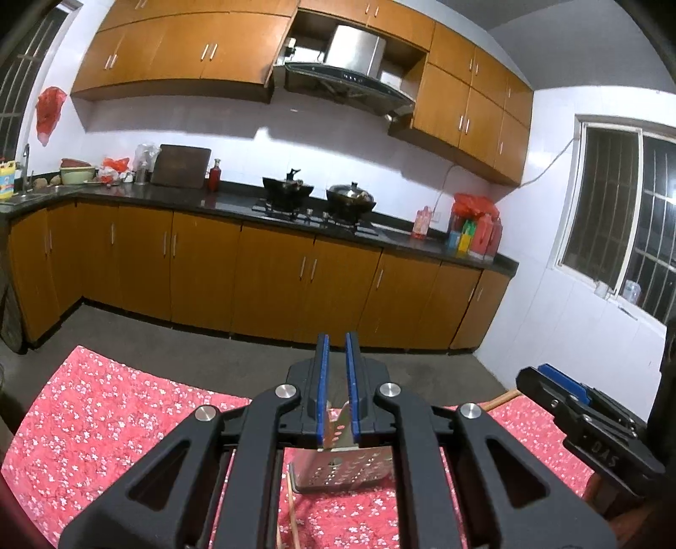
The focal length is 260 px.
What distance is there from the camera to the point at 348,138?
1.667m

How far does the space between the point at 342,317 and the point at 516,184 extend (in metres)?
1.768

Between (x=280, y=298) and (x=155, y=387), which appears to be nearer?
(x=155, y=387)

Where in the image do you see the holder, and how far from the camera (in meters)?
(344, 471), 0.240 meters

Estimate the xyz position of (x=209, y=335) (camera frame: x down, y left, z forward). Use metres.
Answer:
(0.370, 0.768, 1.408)

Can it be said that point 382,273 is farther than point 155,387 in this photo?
Yes

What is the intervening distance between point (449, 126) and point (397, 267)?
101.6 cm

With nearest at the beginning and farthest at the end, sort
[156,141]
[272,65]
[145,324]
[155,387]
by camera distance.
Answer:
1. [155,387]
2. [272,65]
3. [145,324]
4. [156,141]

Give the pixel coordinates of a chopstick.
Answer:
(292, 507)

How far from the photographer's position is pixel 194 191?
1.418 meters

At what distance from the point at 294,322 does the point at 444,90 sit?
5.852 feet

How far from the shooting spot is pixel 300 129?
158.2 centimetres

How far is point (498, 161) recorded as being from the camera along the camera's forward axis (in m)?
1.563

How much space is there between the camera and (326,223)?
139.3 centimetres

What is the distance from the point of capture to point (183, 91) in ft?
3.933

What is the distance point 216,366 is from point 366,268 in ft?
3.182

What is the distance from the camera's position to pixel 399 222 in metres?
1.951

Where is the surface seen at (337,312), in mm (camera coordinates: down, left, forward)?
(221, 0, 1502)

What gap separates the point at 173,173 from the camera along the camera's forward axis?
1.431m
